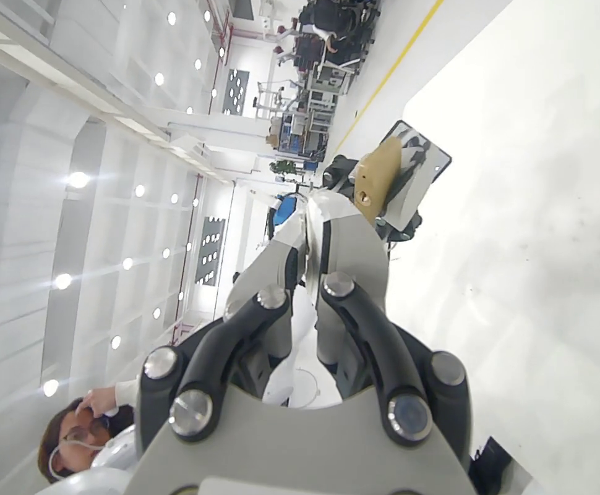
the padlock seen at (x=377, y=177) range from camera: 6.5in
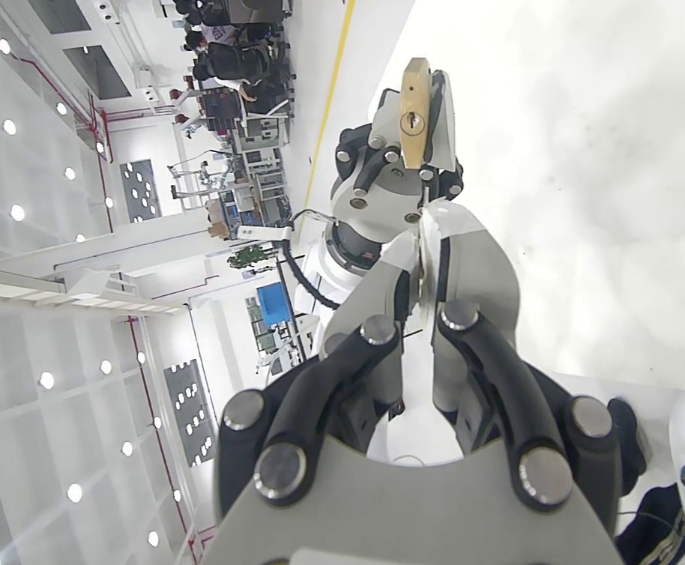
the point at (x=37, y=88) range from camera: 197.9in
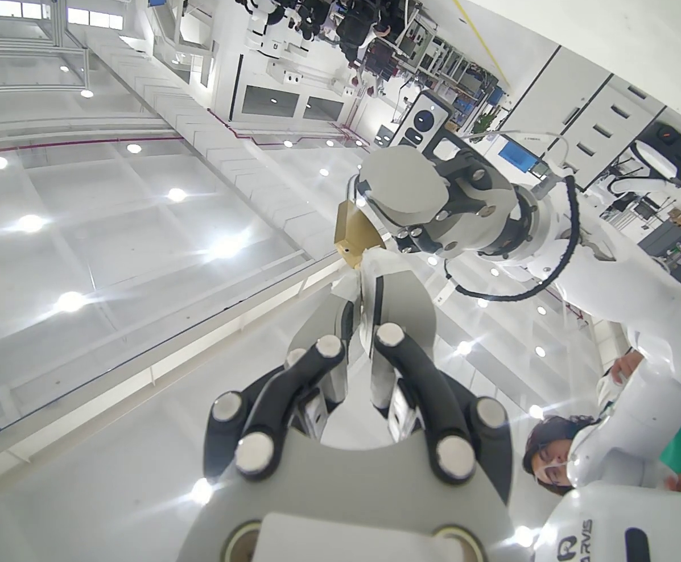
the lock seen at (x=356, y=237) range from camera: 6.3in
